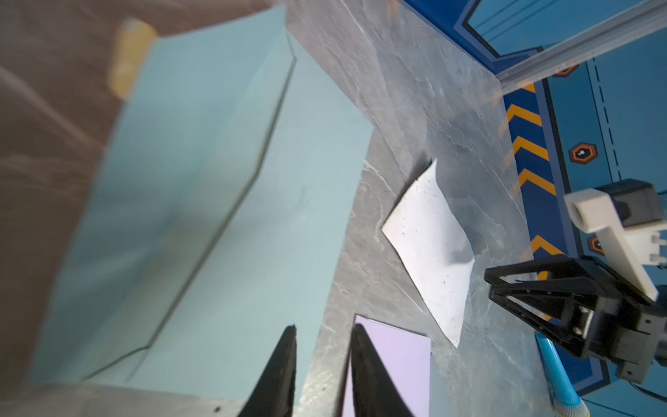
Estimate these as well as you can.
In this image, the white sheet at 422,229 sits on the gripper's right.
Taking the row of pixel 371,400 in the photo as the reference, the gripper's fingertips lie above it.
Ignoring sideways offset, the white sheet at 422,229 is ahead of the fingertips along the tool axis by 0.159 metres.
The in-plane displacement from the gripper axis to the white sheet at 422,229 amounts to 0.108 metres right and 0.053 metres down.
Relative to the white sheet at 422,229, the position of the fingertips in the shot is lower.
